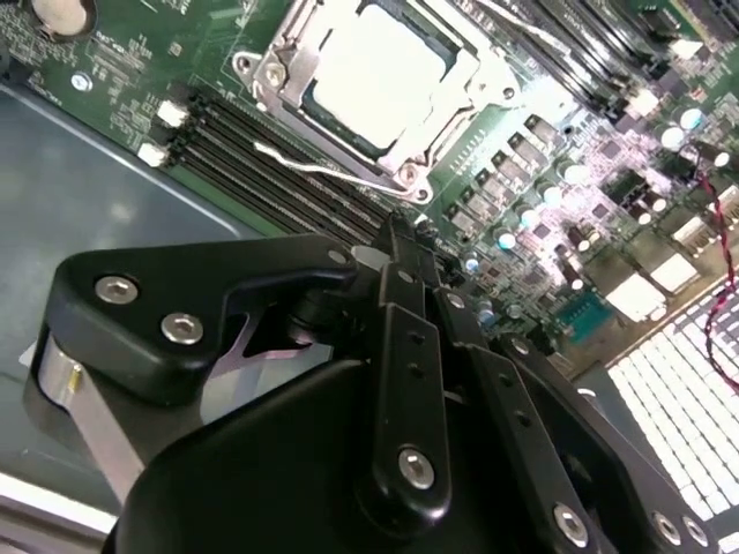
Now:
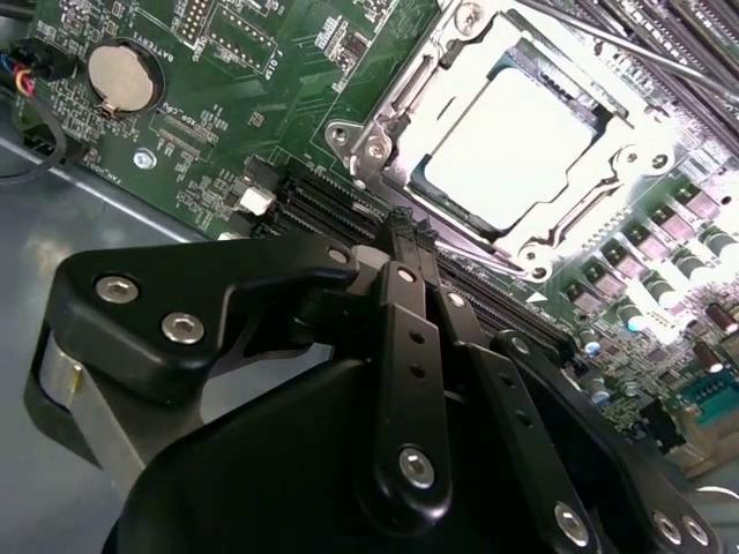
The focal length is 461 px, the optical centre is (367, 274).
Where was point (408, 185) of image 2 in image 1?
[301, 108]
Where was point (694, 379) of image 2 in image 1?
[568, 302]
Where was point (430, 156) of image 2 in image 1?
[316, 80]
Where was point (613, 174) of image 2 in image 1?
[470, 103]
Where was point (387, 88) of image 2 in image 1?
[280, 23]
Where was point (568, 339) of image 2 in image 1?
[454, 260]
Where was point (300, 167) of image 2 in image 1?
[212, 91]
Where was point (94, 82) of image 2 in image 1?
[35, 7]
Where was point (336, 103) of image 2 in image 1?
[240, 36]
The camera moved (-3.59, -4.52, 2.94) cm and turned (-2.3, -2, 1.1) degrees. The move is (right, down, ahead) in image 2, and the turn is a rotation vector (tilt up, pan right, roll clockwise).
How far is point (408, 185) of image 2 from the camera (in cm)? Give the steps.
Match in image 1: (301, 108)
Lens distortion: small
Without the rotation = (301, 108) rotated by (2.3, 2, -1.1) degrees = (313, 89)
Shift in y = 89 − 185 = -96 px
Pixels from centre = 89 − 274 = -185 px
Depth = (focal length × move down − pixels from centre × move ahead) / shift = (461 × (-4.52) − (-185) × 2.94) / (-96) = (-2083.72 − (-543.9)) / (-96) = -1539.82 / (-96) = 16.0 cm
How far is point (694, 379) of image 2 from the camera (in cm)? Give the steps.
Match in image 1: (568, 302)
Lens distortion: small
Without the rotation = (568, 302) rotated by (2.3, 2, -1.1) degrees = (587, 280)
Shift in x = 587 − 694 = -107 px
Pixels from centre = 587 − 367 = 220 px
Depth = (focal length × move right − pixels from centre × move ahead) / shift = (461 × (-3.59) − 220 × 2.94) / (-107) = (-1654.99 − 646.8) / (-107) = -2301.79 / (-107) = 21.5 cm
